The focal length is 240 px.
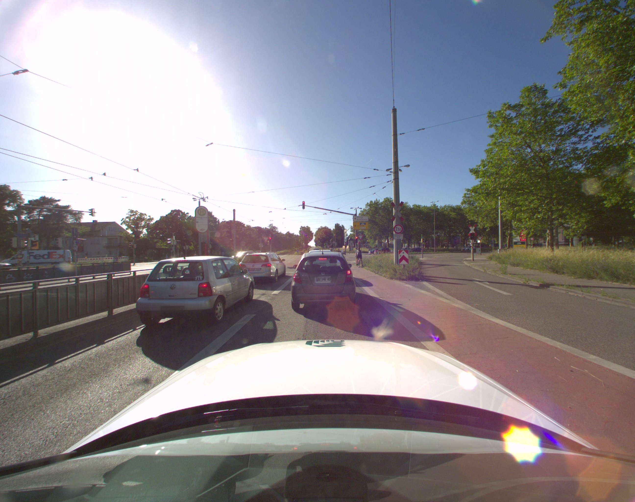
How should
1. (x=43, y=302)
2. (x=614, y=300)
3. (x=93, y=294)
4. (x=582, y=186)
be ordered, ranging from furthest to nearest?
(x=582, y=186) > (x=614, y=300) > (x=93, y=294) > (x=43, y=302)

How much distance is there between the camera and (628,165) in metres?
10.7

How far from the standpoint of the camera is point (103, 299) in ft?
18.0

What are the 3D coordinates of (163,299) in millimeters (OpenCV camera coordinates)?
(-3202, 989, 4800)

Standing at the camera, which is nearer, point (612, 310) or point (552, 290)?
point (612, 310)

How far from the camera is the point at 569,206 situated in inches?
699

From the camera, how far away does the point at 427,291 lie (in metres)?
8.59

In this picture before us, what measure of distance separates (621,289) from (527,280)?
310 centimetres

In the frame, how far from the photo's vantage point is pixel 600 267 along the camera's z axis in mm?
9290

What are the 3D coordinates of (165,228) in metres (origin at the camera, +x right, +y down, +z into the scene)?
(-41.01, -5.58, 62.44)

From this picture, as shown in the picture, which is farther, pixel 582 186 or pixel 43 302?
pixel 582 186

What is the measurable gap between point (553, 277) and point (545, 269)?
279 cm

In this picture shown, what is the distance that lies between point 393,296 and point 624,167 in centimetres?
1283

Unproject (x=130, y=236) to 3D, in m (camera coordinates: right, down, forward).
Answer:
(-51.39, -3.35, 63.66)

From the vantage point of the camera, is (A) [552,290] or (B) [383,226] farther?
(B) [383,226]

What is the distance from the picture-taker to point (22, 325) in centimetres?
400

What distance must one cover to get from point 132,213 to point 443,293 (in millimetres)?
77761

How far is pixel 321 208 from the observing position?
28.2m

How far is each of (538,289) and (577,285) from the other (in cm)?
133

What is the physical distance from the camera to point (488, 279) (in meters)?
11.8

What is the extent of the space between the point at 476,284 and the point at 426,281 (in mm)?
2043

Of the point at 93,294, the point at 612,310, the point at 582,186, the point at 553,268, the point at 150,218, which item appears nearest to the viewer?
the point at 93,294

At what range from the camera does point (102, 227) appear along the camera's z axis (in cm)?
7686
